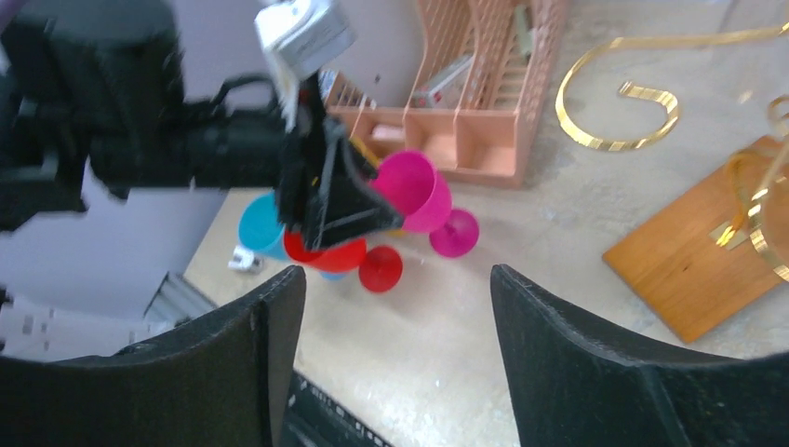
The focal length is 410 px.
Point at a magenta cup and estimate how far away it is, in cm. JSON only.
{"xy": [412, 185], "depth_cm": 49.9}
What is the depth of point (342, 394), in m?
0.568
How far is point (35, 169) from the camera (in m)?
0.211
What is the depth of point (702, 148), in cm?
46.7
